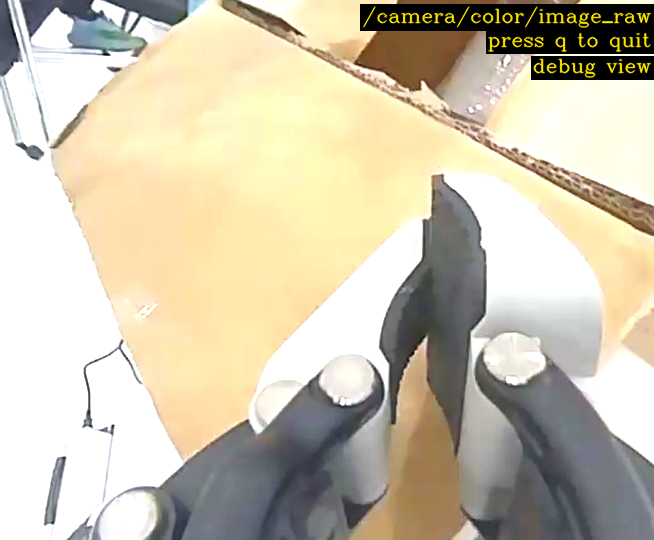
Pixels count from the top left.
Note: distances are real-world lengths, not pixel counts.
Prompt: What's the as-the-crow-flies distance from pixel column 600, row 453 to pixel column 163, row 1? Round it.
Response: Approx. 2.2 m.

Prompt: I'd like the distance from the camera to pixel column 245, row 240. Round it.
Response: Approx. 0.2 m.

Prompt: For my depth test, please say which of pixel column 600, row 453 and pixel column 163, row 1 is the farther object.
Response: Pixel column 163, row 1.

